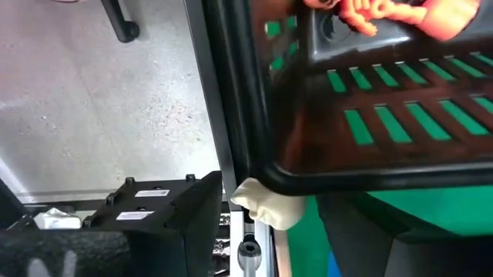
The distance from the fingertips to the orange skeleton figurine at [442, 16] is 8 centimeters.
